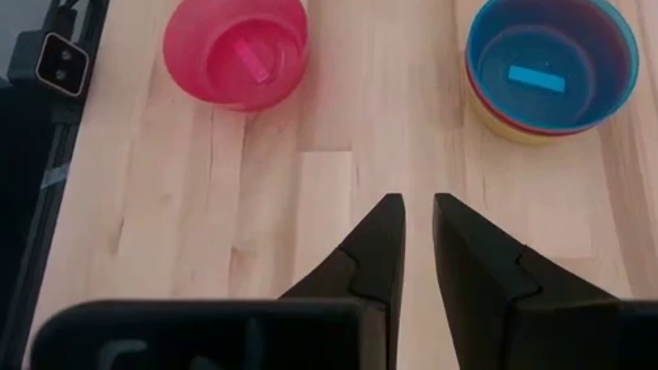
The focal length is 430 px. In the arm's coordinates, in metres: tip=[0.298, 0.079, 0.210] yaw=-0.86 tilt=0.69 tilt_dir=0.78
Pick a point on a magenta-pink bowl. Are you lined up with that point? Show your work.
Magenta-pink bowl: at (236, 40)
Where the gripper would land, going straight down: (414, 256)
Offset right in the picture ≈ -0.157 m
Offset up in the picture ≈ 0.188 m
Picture right, in the arm's axes = (cos(yaw), sin(yaw)) = (cos(-0.86), sin(-0.86)) = (0.652, -0.758)
Picture up, in the arm's axes = (-sin(yaw), cos(yaw)) = (0.758, 0.652)
Move = offset right · picture right + offset up · picture up = -0.157 · (0.652, -0.758) + 0.188 · (0.758, 0.652) = (0.040, 0.242) m
Goal = tip + move = (0.298, 0.079) + (0.040, 0.242) = (0.338, 0.321) m
Length of the move = √(0.040² + 0.242²) = 0.245 m
Lined up (within 0.02 m)? 0.245 ≥ 0.02, so no
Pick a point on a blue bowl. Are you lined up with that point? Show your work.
Blue bowl: at (552, 58)
Where the gripper would land, going straight down: (414, 256)
Offset right in the picture ≈ 0.115 m
Offset up in the picture ≈ 0.154 m
Picture right, in the arm's axes = (cos(yaw), sin(yaw)) = (cos(-0.86), sin(-0.86)) = (0.652, -0.758)
Picture up, in the arm's axes = (-sin(yaw), cos(yaw)) = (0.758, 0.652)
Move = offset right · picture right + offset up · picture up = 0.115 · (0.652, -0.758) + 0.154 · (0.758, 0.652) = (0.192, 0.013) m
Goal = tip + move = (0.298, 0.079) + (0.192, 0.013) = (0.490, 0.092) m
Length of the move = √(0.192² + 0.013²) = 0.192 m
Lined up (within 0.02 m)? 0.192 ≥ 0.02, so no
